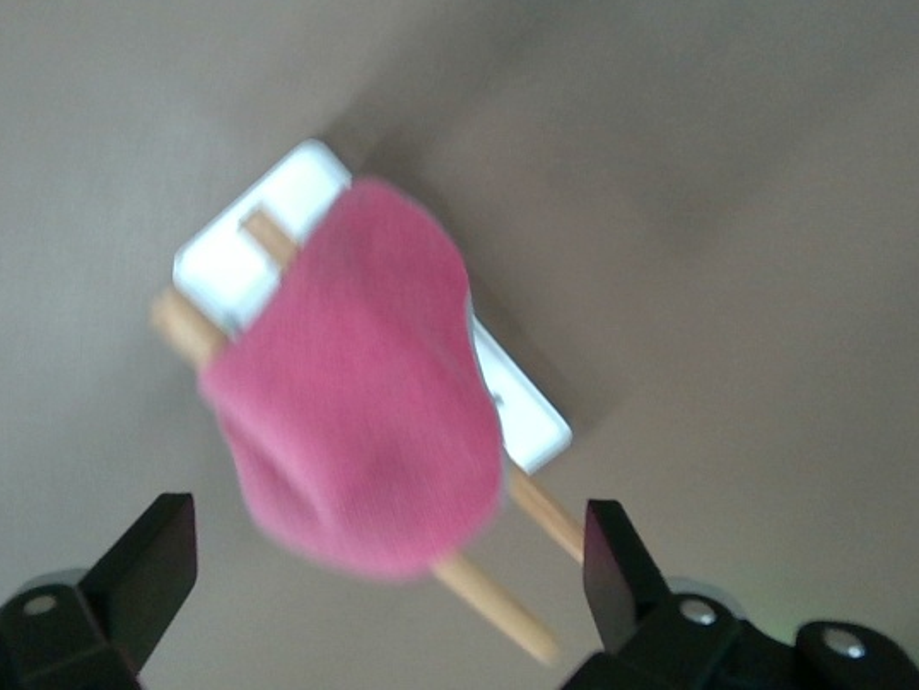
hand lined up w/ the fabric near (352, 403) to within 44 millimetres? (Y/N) Y.
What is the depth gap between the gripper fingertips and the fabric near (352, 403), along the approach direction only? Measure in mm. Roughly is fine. Approx. 82 millimetres.
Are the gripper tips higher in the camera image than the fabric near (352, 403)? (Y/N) N.
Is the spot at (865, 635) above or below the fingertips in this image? Below.
